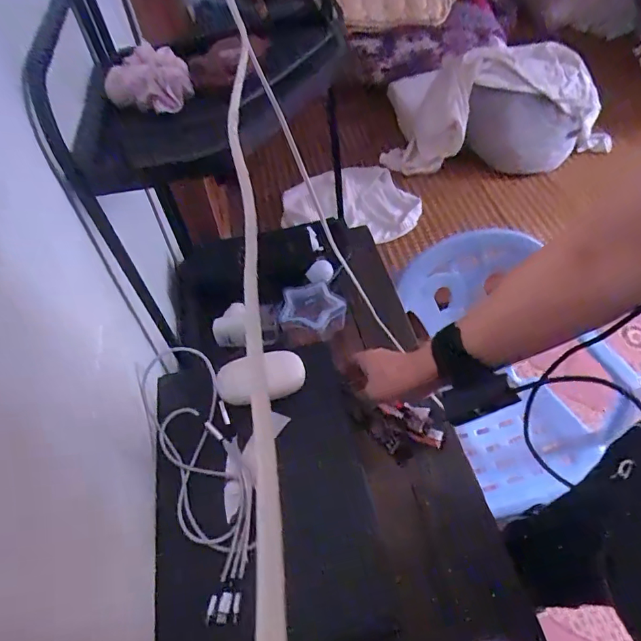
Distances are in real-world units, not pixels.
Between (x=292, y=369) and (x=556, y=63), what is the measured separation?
4.043ft

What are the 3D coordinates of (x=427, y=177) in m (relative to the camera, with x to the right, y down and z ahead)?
(0.293, -0.392, 1.306)

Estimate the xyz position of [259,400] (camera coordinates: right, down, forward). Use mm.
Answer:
(-67, 88, 521)

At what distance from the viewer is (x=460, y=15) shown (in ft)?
5.436

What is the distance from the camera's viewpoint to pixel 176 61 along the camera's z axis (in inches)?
18.96

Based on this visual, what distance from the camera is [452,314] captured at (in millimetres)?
930

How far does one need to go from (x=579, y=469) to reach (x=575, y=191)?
2.965 feet

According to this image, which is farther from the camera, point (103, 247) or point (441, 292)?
point (441, 292)

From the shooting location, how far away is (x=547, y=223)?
143.9cm

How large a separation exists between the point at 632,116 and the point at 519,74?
487 millimetres

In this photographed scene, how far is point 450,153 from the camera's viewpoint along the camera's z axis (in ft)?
4.222

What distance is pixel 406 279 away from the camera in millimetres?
870

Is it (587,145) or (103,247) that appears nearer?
(103,247)

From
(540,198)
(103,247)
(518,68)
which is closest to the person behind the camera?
(103,247)

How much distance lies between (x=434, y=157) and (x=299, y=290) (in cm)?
86.8

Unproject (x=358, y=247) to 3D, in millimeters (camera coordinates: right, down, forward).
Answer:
(67, -127, 832)

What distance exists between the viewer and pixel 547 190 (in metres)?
1.390

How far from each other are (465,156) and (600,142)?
44.5cm

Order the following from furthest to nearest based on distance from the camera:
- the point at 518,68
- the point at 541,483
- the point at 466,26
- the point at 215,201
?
the point at 466,26, the point at 518,68, the point at 541,483, the point at 215,201

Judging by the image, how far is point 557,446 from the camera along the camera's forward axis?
0.922 metres

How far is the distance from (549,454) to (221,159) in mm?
803

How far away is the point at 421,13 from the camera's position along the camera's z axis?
1.601 m

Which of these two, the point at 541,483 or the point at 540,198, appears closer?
the point at 541,483
